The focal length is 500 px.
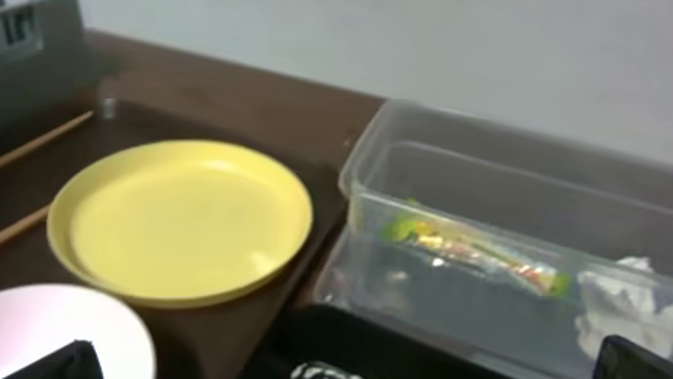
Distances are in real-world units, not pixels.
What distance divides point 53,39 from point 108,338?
0.37 meters

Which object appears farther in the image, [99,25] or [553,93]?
[99,25]

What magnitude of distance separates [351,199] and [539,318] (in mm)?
156

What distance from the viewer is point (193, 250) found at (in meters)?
0.36

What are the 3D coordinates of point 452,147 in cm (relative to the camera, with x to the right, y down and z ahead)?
(8.6, -3.1, 37.4)

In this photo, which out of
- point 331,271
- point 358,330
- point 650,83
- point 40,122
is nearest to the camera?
point 358,330

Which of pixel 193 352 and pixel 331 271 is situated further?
pixel 331 271

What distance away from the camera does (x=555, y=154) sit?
0.36m

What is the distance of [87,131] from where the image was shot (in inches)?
18.77

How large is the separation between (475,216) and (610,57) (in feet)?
0.91

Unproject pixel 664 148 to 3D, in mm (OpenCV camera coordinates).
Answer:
(372, -46, 562)

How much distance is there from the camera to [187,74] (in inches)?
24.38

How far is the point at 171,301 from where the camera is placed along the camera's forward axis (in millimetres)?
309

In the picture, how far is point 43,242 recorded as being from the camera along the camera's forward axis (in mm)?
350

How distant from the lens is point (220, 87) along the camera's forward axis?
601 mm

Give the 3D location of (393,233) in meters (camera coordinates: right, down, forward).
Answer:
(0.038, 0.029, 0.329)

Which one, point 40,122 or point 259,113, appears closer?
point 40,122

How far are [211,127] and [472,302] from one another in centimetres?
31.5

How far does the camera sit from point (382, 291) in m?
0.34

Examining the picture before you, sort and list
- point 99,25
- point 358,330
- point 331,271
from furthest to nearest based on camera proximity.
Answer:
point 99,25
point 331,271
point 358,330

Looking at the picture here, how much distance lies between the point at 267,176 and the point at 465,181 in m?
0.17

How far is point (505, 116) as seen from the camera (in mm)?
598

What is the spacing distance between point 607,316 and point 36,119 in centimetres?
52.0
